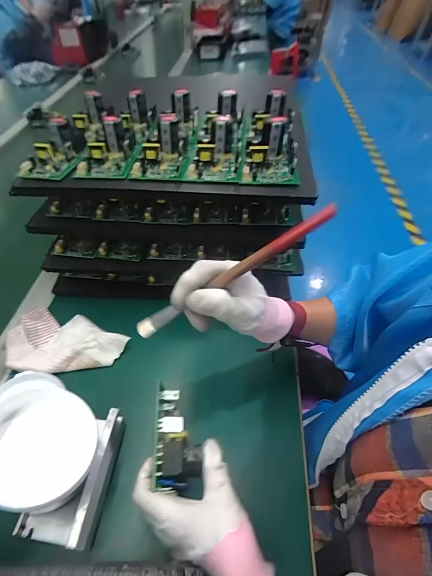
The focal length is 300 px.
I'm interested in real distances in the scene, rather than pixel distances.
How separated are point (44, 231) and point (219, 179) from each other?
0.26 metres

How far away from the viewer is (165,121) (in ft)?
1.38

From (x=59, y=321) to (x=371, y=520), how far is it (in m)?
0.47

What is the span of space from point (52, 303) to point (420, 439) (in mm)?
497

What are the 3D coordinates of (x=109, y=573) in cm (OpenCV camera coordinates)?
(-6.8, 18.3, 15.7)

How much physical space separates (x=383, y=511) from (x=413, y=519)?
0.063 ft

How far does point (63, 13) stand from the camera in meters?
1.75

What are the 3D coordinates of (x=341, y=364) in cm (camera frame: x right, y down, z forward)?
(15.5, 10.3, 39.2)

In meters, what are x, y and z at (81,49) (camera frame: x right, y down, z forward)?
(-0.707, -1.184, 1.647)

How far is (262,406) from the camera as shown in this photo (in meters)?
0.37

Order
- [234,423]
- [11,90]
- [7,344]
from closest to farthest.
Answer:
1. [234,423]
2. [7,344]
3. [11,90]

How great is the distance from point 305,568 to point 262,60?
6.310 ft

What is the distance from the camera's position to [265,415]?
14.41 inches

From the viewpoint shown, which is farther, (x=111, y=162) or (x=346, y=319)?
(x=111, y=162)

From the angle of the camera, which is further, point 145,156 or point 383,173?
point 383,173

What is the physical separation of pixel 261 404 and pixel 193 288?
0.21m

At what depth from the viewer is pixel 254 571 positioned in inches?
8.28

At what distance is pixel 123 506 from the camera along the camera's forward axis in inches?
11.52

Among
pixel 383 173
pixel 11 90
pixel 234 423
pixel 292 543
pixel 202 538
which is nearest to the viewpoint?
pixel 202 538

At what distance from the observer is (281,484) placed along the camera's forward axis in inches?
12.53

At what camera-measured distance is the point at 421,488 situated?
18.7 centimetres

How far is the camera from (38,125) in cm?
104.3

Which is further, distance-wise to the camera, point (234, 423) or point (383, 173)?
point (383, 173)
